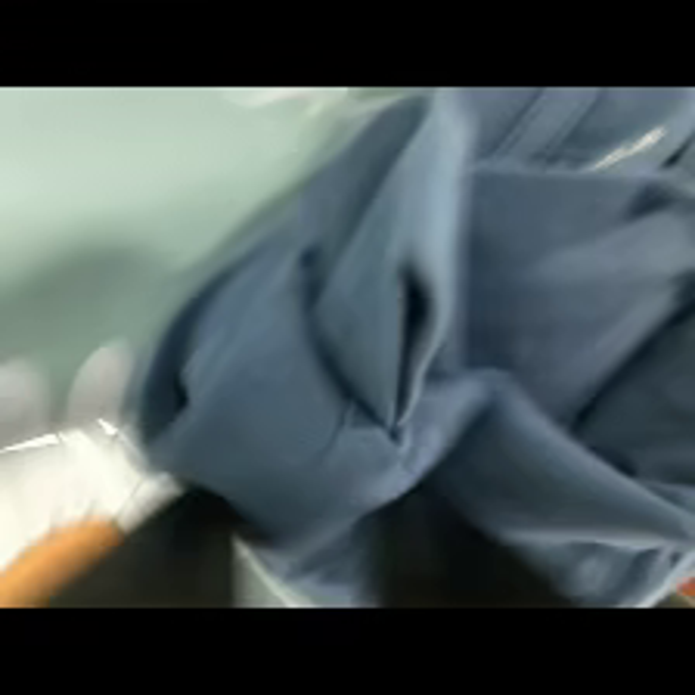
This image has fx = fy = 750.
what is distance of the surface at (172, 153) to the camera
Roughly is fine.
~0.15 m.
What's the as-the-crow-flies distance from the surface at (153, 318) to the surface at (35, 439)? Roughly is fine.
~0.04 m.
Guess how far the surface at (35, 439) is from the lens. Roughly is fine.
~0.16 m.
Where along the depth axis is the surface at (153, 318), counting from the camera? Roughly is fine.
~0.16 m.
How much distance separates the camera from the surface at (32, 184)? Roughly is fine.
~0.13 m.
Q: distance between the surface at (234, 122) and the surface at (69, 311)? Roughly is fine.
~0.05 m.
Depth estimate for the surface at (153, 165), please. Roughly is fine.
~0.15 m.
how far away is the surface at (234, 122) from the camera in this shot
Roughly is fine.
~0.16 m.
